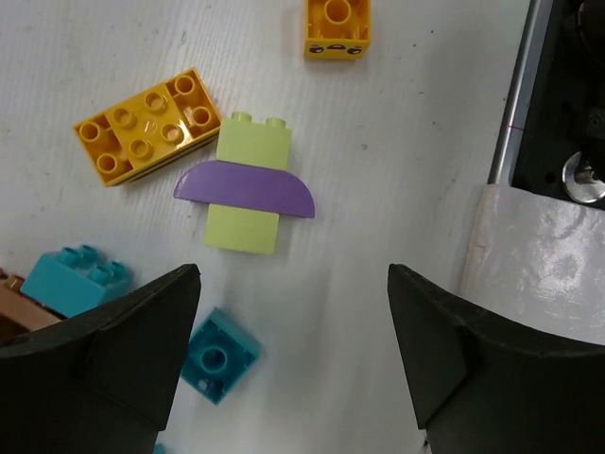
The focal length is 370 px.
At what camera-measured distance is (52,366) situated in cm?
6.5

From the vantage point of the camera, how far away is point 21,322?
0.158 m

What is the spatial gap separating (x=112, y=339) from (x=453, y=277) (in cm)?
17.7

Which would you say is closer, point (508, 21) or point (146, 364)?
point (146, 364)

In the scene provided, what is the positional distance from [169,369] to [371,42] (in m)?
0.184

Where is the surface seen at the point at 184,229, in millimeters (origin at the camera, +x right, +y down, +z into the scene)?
(-63, -2, 193)

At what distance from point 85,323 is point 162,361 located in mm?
32

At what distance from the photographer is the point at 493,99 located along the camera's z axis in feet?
0.672

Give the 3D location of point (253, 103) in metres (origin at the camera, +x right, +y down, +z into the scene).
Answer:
(-0.027, -0.067, 0.193)

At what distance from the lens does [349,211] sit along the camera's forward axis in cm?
20.0

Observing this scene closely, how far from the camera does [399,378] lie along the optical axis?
206 mm

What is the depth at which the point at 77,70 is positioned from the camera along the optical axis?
185 millimetres

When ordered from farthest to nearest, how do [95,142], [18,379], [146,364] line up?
1. [95,142]
2. [146,364]
3. [18,379]

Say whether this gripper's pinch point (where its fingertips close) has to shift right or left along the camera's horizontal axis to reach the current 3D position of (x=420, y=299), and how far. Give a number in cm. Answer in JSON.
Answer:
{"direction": "right", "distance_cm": 3.9}

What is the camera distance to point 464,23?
7.94 inches

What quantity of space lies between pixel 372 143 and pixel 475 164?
59 mm

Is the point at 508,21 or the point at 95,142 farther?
the point at 508,21

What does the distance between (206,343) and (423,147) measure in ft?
0.501

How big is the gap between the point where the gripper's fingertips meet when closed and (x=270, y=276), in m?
0.050

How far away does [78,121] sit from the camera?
7.32 inches

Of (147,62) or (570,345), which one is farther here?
(147,62)

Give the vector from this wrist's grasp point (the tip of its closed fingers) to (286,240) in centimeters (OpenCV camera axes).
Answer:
(-0.4, -1.2, 4.8)

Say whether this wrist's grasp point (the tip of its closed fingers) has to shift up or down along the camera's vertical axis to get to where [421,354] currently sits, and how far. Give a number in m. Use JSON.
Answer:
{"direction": "down", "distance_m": 0.019}

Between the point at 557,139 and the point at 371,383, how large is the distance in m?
0.170

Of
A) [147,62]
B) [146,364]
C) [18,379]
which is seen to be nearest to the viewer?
[18,379]

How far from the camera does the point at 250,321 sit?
0.197 meters

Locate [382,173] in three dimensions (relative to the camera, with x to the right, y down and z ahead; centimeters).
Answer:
(4.2, -3.2, 20.1)
